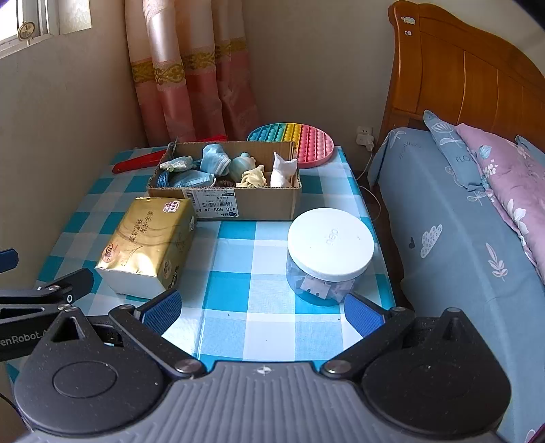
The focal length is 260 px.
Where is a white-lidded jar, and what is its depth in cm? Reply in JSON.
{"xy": [329, 252], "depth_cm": 25.8}
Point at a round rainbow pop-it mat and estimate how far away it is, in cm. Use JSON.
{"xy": [314, 146], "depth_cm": 52.7}
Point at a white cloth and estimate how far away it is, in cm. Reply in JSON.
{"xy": [283, 169], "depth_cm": 36.3}
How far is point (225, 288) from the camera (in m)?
0.310
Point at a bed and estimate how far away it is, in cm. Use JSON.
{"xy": [460, 222], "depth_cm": 53.5}
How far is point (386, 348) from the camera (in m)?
0.061
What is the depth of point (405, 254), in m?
0.792
